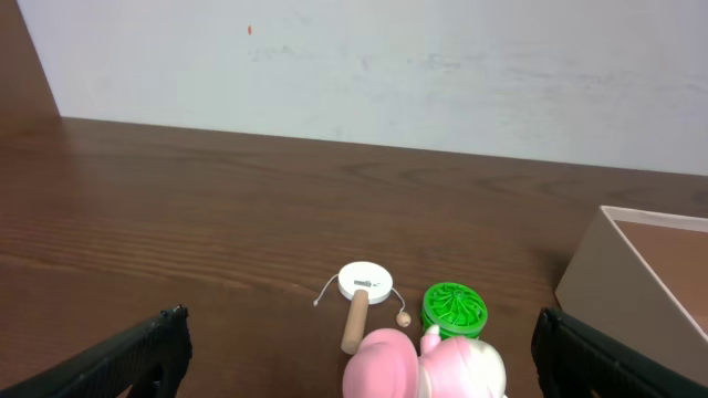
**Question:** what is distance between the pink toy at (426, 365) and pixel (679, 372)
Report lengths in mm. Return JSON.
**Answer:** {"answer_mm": 135}

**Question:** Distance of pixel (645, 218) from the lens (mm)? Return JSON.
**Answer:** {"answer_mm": 276}

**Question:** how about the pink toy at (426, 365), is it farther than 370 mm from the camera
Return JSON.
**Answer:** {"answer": false}

